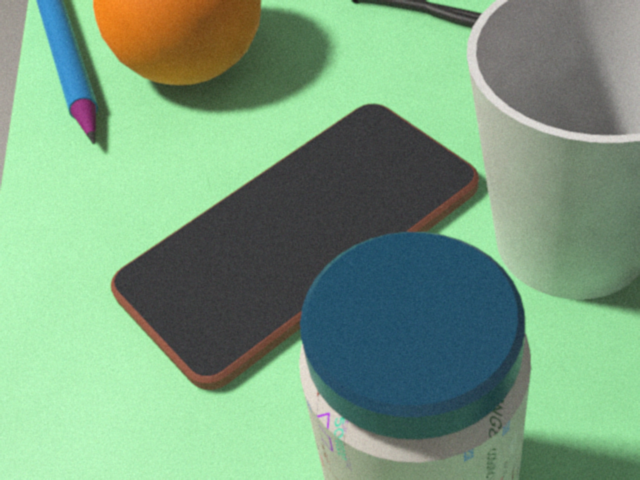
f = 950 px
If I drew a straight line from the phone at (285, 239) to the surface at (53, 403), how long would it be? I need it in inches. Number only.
4.4

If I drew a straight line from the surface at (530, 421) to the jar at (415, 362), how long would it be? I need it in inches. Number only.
4.9

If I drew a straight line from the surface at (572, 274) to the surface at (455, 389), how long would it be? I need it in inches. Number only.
5.7

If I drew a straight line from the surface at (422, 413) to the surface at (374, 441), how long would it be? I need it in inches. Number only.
0.8

